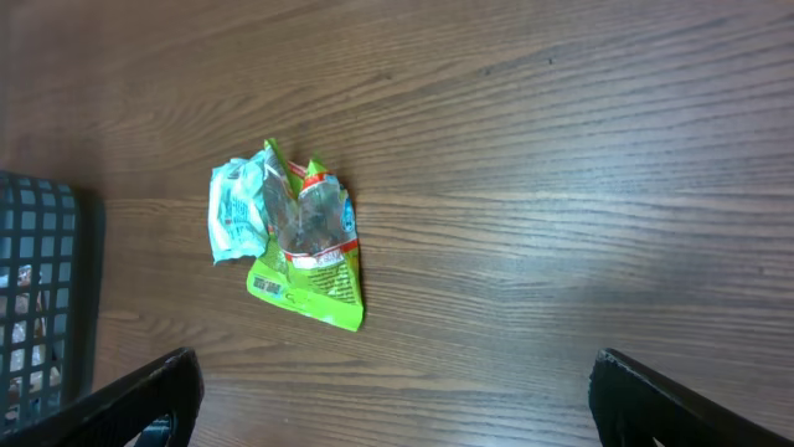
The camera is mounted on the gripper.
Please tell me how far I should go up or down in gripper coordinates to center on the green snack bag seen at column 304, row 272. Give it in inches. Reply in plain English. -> Shift 5.1in down.
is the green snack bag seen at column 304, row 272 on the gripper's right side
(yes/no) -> No
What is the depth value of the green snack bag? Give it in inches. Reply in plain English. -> Somewhere near 14.9in.
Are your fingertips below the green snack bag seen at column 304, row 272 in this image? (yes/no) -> Yes.
